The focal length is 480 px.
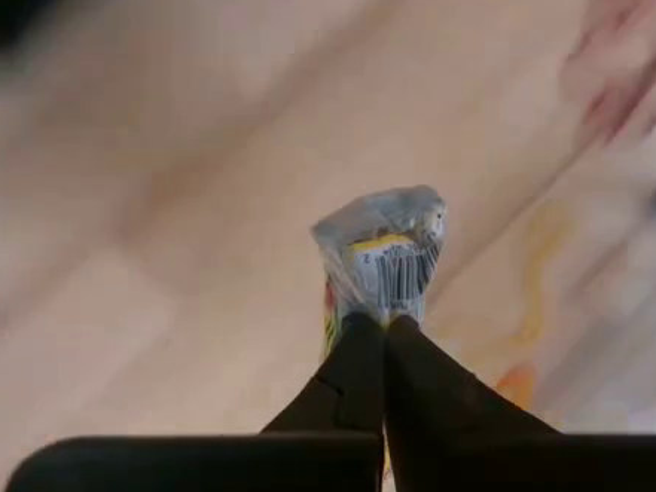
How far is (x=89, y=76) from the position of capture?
170 millimetres

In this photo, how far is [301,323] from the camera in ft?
0.758

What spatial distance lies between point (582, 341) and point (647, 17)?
196 millimetres

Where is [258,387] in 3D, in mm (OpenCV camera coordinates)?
(-34, 68, 233)

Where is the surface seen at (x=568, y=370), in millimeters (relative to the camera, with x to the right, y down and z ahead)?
(163, 85, 321)

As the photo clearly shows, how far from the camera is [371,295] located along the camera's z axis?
10.7 centimetres

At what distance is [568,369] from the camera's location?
1.052 ft

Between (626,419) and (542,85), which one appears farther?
(626,419)

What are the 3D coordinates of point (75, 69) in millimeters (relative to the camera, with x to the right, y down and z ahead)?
(-87, -61, 168)

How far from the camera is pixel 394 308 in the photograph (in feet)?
0.356

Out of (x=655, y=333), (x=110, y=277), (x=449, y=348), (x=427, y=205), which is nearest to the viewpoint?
(x=427, y=205)

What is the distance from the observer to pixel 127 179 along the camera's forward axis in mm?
184

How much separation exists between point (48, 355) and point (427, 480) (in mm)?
176

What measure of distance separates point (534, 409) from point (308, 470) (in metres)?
0.330

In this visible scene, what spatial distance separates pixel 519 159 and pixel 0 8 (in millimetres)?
228

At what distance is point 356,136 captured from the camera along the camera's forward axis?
8.41 inches

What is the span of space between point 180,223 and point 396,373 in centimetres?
13.8

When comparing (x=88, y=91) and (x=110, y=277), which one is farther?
(x=110, y=277)

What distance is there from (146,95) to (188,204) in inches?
1.70

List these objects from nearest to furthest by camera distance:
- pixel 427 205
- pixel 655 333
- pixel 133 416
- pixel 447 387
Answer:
pixel 447 387, pixel 427 205, pixel 133 416, pixel 655 333

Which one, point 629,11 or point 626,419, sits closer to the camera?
point 629,11

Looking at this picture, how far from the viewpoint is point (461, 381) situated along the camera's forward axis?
0.074 m

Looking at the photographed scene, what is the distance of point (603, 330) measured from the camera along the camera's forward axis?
322 millimetres
